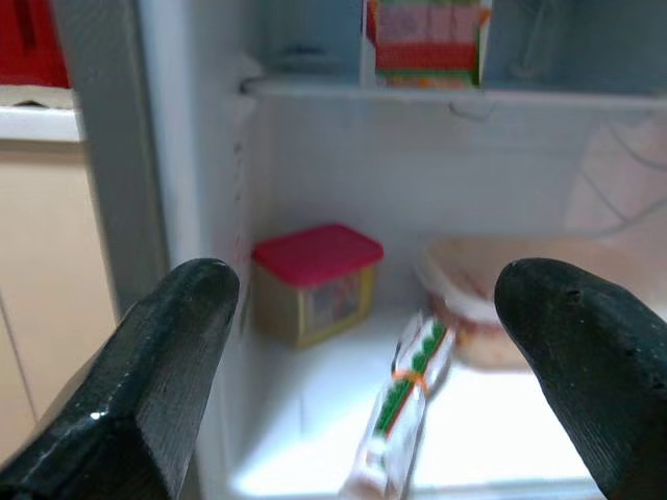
Q1. Need the farther of the long thin packet near 401,407 and the point at 187,420 from the camera.
A1. The long thin packet near 401,407

Q2. At what distance from the camera does the low shelf near 334,459 appear?
A2. Around 283 mm

Q3. How far is the point at 118,75 from where the picture was taken?
A3. Around 153 mm

Q4. Say which is nearer to the lens: the point at 315,310 or the point at 525,316.
A4. The point at 525,316

